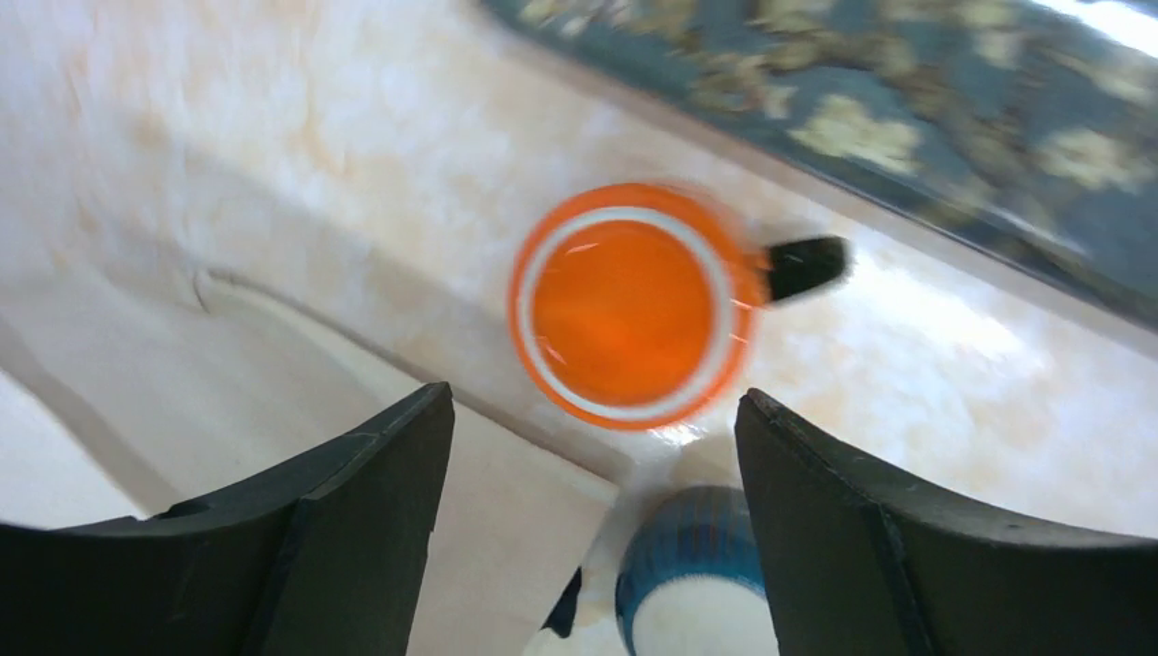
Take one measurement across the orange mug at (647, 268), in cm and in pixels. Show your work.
Actual size ≈ 7.4 cm
Opposite edges: (580, 196), (739, 366)
Apparent size = √((739 - 580)² + (366 - 196)²) = 233 px
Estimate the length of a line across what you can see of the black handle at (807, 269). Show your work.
Actual size ≈ 2.0 cm
Opposite edges: (802, 241), (811, 289)
Apparent size = √((811 - 802)² + (289 - 241)²) = 49 px
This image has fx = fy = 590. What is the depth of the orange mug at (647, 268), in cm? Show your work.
Distance from the camera = focal length × actual size / apparent size = 590 × 7.4 / 233 = 18.7 cm
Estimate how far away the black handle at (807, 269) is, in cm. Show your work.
Distance from the camera = focal length × actual size / apparent size = 590 × 2.0 / 49 = 24.1 cm
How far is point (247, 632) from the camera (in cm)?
6.4
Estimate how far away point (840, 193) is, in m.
0.241
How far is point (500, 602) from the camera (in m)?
0.227
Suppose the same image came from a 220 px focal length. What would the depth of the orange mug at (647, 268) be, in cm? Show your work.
Distance from the camera = focal length × actual size / apparent size = 220 × 7.4 / 233 = 7.0 cm
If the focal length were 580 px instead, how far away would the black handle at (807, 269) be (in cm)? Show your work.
Distance from the camera = focal length × actual size / apparent size = 580 × 2.0 / 49 = 23.7 cm
